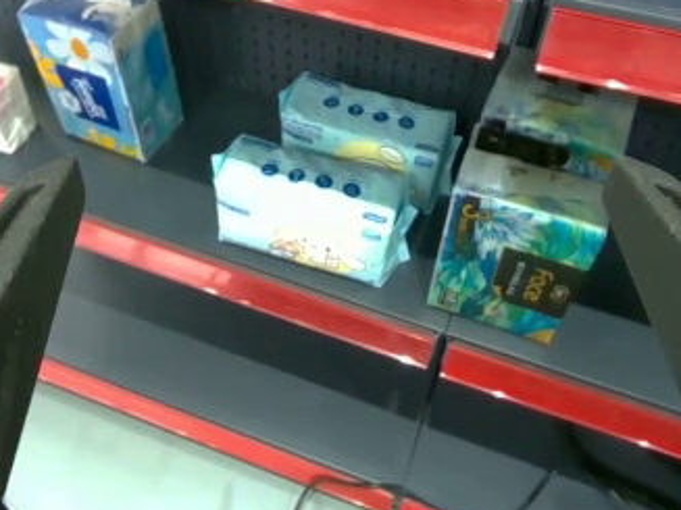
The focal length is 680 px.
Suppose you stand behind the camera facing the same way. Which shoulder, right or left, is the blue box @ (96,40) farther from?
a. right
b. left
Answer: a
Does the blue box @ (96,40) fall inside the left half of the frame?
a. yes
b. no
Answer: a
